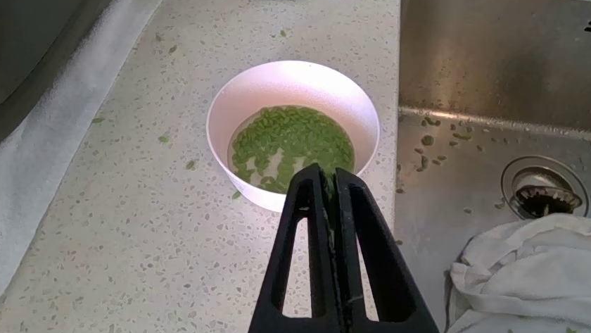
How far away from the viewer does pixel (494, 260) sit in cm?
Pixel (494, 260) sits about 53.1 cm away.

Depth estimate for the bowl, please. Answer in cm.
Roughly 35.2 cm from the viewpoint.

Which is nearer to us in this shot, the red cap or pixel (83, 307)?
I can't answer that: there isn't a red cap in the photo.

